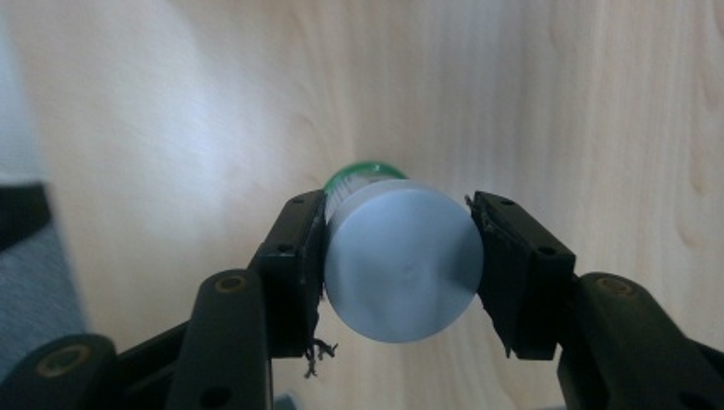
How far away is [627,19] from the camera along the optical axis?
0.617ft

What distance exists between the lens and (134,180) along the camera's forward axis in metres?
0.184

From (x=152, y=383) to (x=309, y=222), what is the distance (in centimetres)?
4.2

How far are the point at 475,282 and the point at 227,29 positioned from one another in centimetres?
15.8

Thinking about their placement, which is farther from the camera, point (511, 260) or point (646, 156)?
point (646, 156)

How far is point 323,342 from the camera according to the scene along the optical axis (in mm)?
213

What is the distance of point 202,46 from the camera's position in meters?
0.173

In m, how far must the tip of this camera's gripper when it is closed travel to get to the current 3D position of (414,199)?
0.029

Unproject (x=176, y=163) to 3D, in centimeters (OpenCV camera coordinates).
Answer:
(-9.2, -2.1, 18.4)

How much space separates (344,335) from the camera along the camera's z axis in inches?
8.50

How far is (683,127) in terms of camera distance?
205 millimetres

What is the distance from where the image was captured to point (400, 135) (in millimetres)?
192

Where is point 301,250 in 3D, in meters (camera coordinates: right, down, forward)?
(-0.012, 0.009, 0.074)

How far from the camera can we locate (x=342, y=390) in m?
0.225

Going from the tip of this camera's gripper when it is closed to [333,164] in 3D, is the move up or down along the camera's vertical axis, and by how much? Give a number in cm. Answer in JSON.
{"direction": "up", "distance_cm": 2.7}

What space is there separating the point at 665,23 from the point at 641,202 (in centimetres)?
9.6

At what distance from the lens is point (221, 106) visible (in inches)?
7.09

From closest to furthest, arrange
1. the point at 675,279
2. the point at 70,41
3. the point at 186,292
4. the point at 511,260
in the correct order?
the point at 511,260, the point at 70,41, the point at 186,292, the point at 675,279

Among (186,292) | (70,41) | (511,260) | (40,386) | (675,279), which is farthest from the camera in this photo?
(675,279)

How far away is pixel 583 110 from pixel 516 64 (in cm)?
4.6

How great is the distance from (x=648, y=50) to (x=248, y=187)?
0.220 meters

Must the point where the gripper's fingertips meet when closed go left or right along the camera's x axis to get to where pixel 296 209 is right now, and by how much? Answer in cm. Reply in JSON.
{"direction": "left", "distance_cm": 2.5}

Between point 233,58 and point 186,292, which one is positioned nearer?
point 233,58

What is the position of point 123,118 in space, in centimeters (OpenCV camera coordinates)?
(-11.4, -4.1, 17.7)

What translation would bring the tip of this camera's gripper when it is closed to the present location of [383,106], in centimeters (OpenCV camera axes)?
(0.2, -5.6, 7.5)

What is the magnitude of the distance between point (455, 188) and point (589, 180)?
7.8 cm

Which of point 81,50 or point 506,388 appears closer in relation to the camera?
point 81,50
